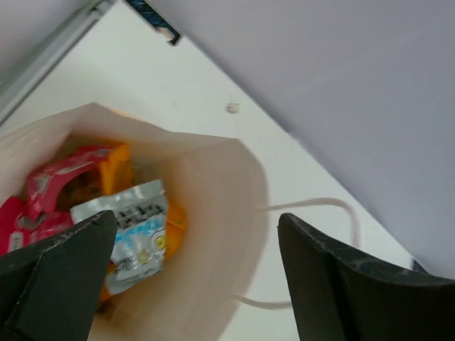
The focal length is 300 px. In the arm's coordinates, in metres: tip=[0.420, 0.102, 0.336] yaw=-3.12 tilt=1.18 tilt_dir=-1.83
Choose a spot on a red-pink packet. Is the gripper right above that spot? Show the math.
Red-pink packet: at (33, 208)
Where the gripper would land: (79, 237)
Gap right in the image: about -0.066 m
Gap up in the image: about 0.017 m
Image right, in the arm's axes = (cos(yaw), sin(yaw)) = (cos(-3.12), sin(-3.12)) = (-1.000, -0.022)
Image up, in the arm's axes = (-sin(yaw), cos(yaw)) = (0.022, -1.000)
Move = gap right * image right + gap up * image up = -0.066 * (-1.000, -0.022) + 0.017 * (0.022, -1.000) = (0.066, -0.016) m
Goal = tip + move = (0.420, 0.102) + (0.066, -0.016) = (0.486, 0.086) m
Length of the move = sqrt(0.066^2 + (-0.016)^2) = 0.068 m
Lined up (within 0.02 m)? 0.068 >= 0.02, so no
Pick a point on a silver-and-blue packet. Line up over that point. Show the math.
Silver-and-blue packet: at (140, 228)
Where the gripper would land: (79, 237)
Gap right in the image: about 0.019 m
Gap up in the image: about 0.003 m
Image right, in the arm's axes = (cos(yaw), sin(yaw)) = (cos(-3.12), sin(-3.12)) = (-1.000, -0.022)
Image up, in the arm's axes = (-sin(yaw), cos(yaw)) = (0.022, -1.000)
Move = gap right * image right + gap up * image up = 0.019 * (-1.000, -0.022) + 0.003 * (0.022, -1.000) = (-0.019, -0.003) m
Goal = tip + move = (0.420, 0.102) + (-0.019, -0.003) = (0.401, 0.099) m
Length of the move = sqrt((-0.019)^2 + (-0.003)^2) = 0.019 m
Lined up already (within 0.02 m)? 0.019 < 0.02, so yes
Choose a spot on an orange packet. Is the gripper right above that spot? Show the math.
Orange packet: at (116, 160)
Where the gripper would land: (79, 237)
Gap right in the image: about -0.001 m
Gap up in the image: about 0.069 m
Image right, in the arm's axes = (cos(yaw), sin(yaw)) = (cos(-3.12), sin(-3.12)) = (-1.000, -0.022)
Image up, in the arm's axes = (-sin(yaw), cos(yaw)) = (0.022, -1.000)
Move = gap right * image right + gap up * image up = -0.001 * (-1.000, -0.022) + 0.069 * (0.022, -1.000) = (0.003, -0.069) m
Goal = tip + move = (0.420, 0.102) + (0.003, -0.069) = (0.423, 0.033) m
Length of the move = sqrt(0.003^2 + (-0.069)^2) = 0.069 m
Lined up (within 0.02 m)? 0.069 >= 0.02, so no
